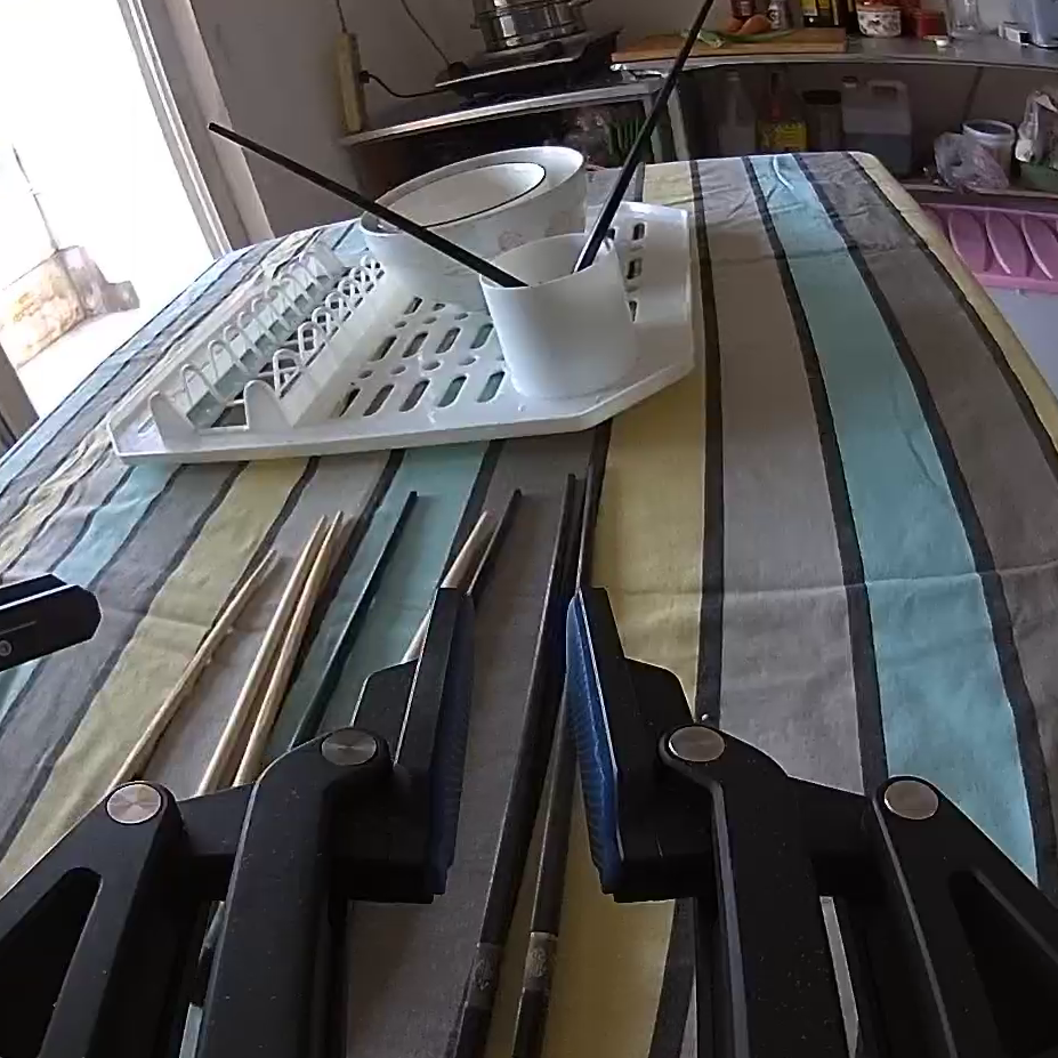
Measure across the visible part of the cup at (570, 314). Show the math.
Real span ≈ 6.3 cm
Opposite edges: (497, 332), (627, 301)
Span in the image = √((627 − 497)² + (332 − 301)²) = 134 px
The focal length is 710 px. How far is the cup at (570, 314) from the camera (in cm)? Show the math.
Depth = focal length × real span / span in the image = 710 × 6.3 / 134 = 33.4 cm
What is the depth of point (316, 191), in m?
1.433
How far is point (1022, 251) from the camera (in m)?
1.086
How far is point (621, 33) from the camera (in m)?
1.508
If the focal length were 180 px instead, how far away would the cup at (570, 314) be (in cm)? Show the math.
Depth = focal length × real span / span in the image = 180 × 6.3 / 134 = 8.5 cm
